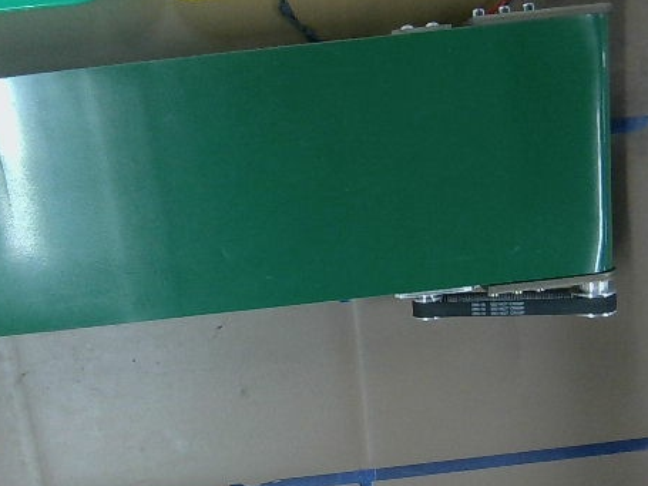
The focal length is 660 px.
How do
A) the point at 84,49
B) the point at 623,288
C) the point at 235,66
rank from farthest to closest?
the point at 623,288, the point at 84,49, the point at 235,66

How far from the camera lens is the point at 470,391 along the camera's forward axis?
49.0cm

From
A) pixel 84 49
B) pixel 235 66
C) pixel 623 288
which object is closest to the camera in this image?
pixel 235 66

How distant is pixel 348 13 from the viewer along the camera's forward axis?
0.44 m

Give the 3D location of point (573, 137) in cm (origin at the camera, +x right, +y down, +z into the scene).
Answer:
(14.5, -6.1, 38.4)

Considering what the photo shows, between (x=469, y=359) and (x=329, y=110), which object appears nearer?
(x=329, y=110)

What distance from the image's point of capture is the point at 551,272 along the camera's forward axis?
398mm

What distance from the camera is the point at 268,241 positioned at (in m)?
0.39

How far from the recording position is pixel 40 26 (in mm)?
437

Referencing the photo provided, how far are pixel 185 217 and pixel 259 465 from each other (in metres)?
0.22

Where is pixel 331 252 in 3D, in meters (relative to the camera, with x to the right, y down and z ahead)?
(0.004, 0.006, 0.392)

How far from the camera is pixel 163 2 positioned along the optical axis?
0.44 metres

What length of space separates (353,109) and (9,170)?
0.20 m

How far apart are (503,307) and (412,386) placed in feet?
0.36

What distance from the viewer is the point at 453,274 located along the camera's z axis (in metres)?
0.40

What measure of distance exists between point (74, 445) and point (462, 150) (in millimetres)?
353

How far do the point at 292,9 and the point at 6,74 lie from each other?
0.638 ft

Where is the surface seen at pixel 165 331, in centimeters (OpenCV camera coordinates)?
(-11.4, 6.4, 47.6)

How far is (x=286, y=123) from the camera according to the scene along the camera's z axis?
38.0cm

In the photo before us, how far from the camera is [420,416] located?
0.49m

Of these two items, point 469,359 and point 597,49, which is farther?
point 469,359

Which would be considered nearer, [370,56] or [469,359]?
[370,56]

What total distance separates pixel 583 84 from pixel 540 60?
0.094 feet
